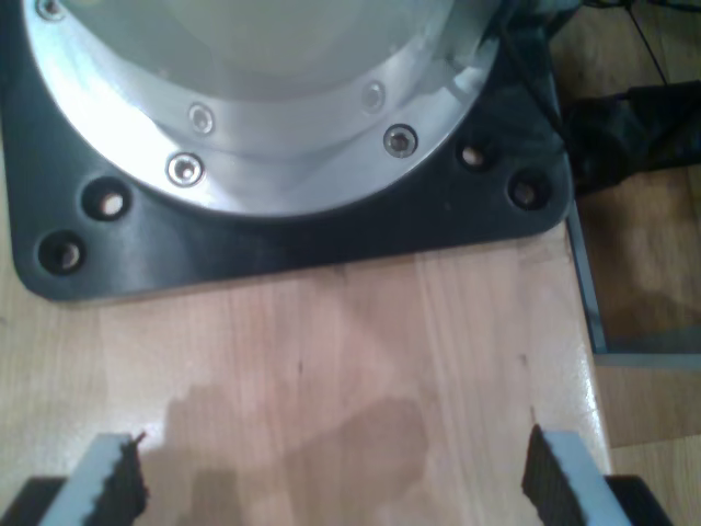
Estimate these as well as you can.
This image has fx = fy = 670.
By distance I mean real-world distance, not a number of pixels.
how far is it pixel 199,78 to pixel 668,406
Straight line: 0.982m.

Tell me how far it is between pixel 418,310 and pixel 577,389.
About 0.047m, straight-line.

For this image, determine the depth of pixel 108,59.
About 0.159m.

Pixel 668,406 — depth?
0.970m, roughly.

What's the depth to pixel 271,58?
Looks like 0.148m.

